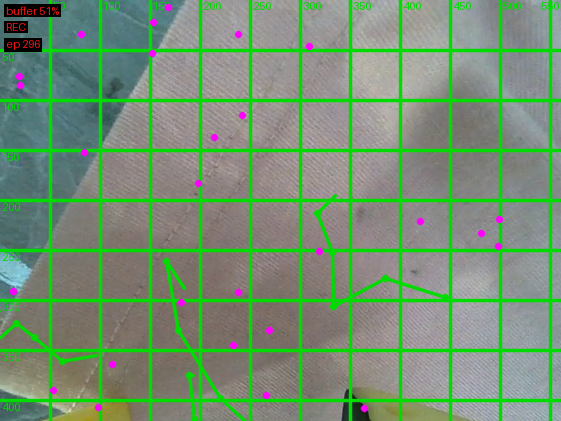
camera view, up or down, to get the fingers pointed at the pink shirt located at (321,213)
Up

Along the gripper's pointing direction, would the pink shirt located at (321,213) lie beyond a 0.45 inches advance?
Yep

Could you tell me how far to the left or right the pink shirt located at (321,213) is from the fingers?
0.8 inches to the right

